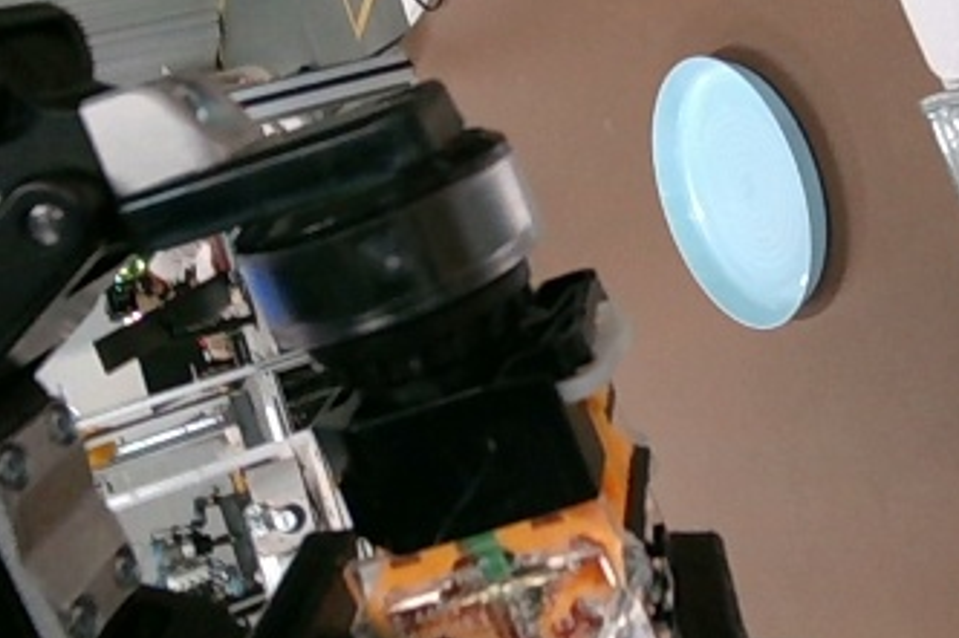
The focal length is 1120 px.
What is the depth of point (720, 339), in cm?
84.2
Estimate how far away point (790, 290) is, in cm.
70.9
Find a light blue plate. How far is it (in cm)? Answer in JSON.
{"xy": [735, 163], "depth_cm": 73.7}
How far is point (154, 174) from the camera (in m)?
0.138
